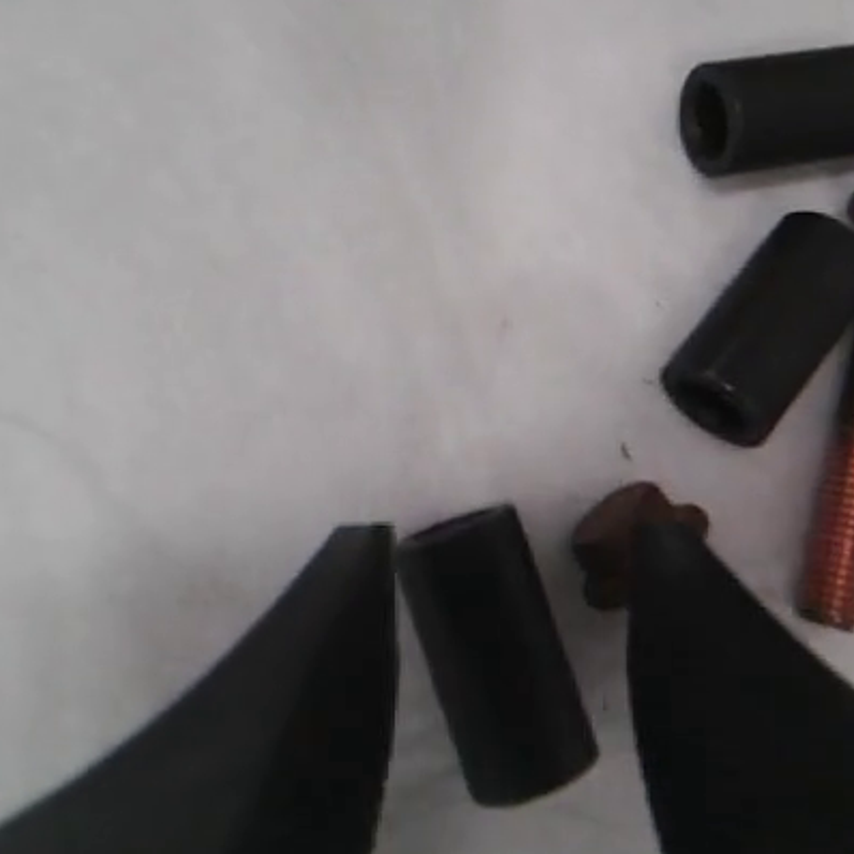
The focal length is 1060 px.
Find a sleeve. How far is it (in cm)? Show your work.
Position in the image: (496, 664)
Edge pixels: (449, 519), (542, 796)
Size in the image = √((542 − 449)² + (796 − 519)²) = 292 px
Physical size ≈ 3.5 cm
Depth = focal length × physical size ÷ size in the image = 1060 × 3.5 ÷ 292 = 12.7 cm
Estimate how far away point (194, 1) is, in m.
0.15
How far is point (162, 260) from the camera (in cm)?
14.3
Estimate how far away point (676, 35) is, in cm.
16.9
